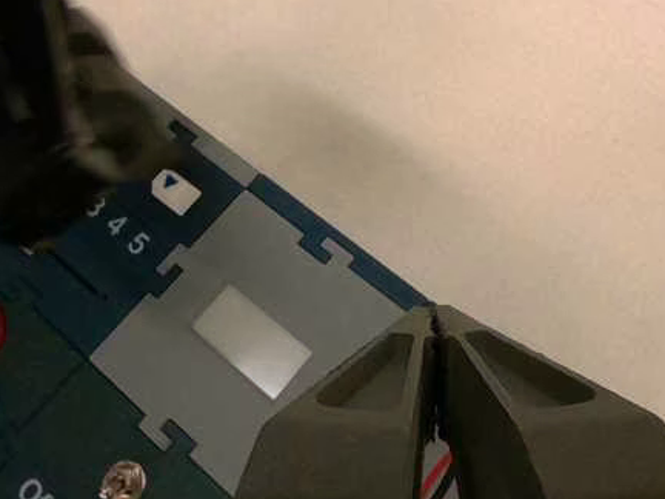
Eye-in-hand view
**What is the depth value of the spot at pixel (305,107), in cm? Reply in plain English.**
Maybe 41.4 cm.

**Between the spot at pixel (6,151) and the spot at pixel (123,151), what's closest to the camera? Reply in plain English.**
The spot at pixel (6,151) is the nearer one.

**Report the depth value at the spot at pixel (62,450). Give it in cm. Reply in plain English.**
The depth is 27.6 cm.

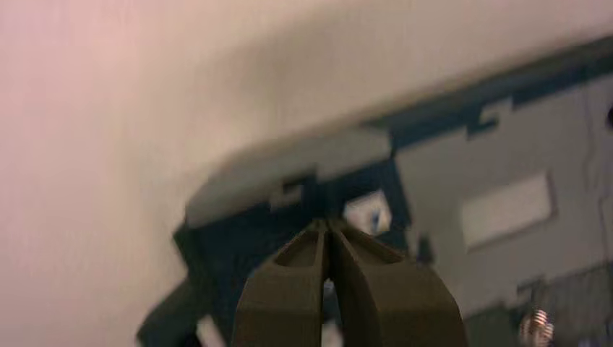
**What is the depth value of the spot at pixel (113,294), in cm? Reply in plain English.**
Maybe 23.1 cm.

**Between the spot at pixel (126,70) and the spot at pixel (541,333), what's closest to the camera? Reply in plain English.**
The spot at pixel (541,333) is the nearer one.

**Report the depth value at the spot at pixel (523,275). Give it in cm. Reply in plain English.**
The depth is 16.6 cm.

